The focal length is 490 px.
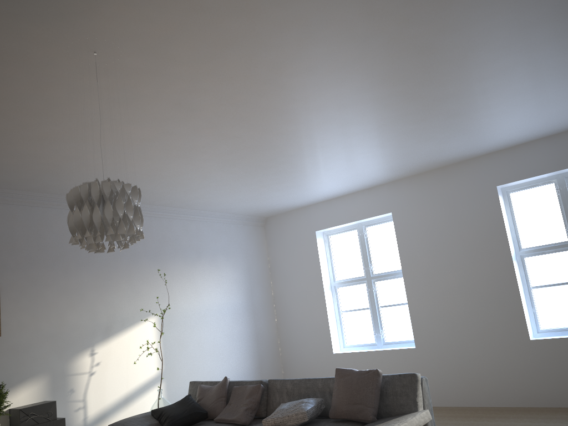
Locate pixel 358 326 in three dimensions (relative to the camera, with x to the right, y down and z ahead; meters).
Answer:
(1.03, 1.46, 6.82)

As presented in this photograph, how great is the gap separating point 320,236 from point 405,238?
1.36 meters

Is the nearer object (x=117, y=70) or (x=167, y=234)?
(x=117, y=70)

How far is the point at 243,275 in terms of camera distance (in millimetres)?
7042

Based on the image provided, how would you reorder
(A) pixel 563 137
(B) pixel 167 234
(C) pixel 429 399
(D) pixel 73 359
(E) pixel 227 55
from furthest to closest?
(B) pixel 167 234, (A) pixel 563 137, (D) pixel 73 359, (C) pixel 429 399, (E) pixel 227 55

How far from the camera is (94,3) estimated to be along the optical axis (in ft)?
7.26

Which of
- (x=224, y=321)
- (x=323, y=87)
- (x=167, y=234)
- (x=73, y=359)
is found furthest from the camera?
(x=224, y=321)

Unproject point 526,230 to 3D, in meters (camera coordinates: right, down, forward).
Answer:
(2.76, 0.11, 5.59)

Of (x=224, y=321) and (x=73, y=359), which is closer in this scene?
(x=73, y=359)

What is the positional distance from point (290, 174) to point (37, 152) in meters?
2.53

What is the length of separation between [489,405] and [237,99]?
14.5ft

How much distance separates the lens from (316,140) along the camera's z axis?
173 inches

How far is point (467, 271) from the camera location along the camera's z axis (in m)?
5.71

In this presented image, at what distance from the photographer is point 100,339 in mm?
5113

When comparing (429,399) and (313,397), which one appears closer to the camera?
(429,399)

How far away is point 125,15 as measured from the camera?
2.33m

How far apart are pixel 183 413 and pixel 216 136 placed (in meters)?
2.48

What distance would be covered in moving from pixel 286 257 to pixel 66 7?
543 centimetres

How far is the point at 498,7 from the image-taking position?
2688mm

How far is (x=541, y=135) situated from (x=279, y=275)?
396 cm

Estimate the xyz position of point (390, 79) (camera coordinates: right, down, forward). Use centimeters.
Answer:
(74, -97, 339)

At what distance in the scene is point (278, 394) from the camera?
14.4ft

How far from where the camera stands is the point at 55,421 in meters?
4.34
